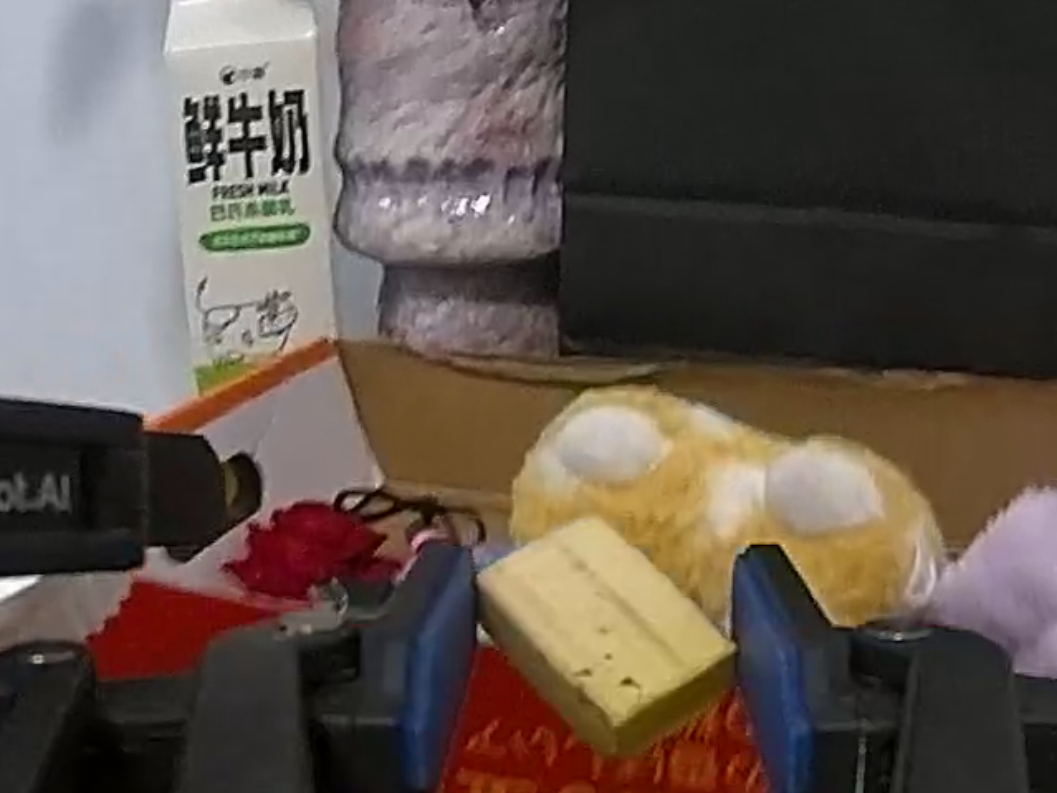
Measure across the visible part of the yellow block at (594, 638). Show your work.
Real size: about 2.0 cm
Endpoints: (537, 691), (663, 576)
Apparent size = sqrt((663 - 537)^2 + (691 - 576)^2) = 171 px
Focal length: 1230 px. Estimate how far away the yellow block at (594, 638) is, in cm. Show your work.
Distance from the camera = focal length * real size / apparent size = 1230 * 2.0 / 171 = 14.4 cm
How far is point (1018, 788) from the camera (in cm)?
7.1
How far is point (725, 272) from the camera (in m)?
0.506
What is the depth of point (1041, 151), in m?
0.440
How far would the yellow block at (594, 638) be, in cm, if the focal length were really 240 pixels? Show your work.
Distance from the camera = focal length * real size / apparent size = 240 * 2.0 / 171 = 2.8 cm
